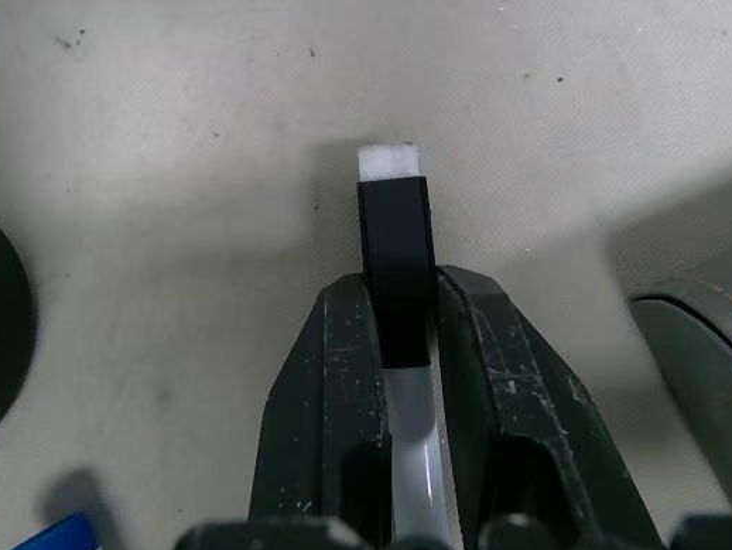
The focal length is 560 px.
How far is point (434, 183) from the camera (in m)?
0.110
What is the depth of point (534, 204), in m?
0.108
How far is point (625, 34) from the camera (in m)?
0.112
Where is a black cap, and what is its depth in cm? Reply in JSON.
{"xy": [393, 258], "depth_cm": 9.4}
